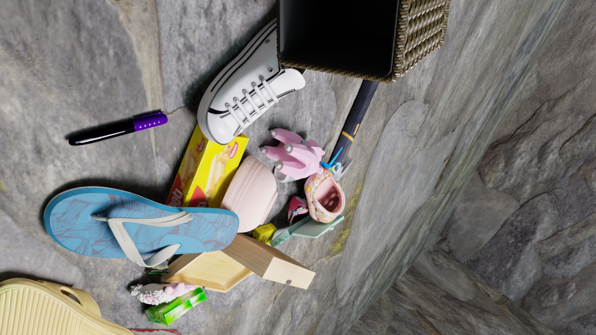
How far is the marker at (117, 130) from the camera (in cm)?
56.0
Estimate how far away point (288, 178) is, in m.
0.923
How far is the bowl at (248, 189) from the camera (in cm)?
79.0
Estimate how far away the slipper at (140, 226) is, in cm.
63.4
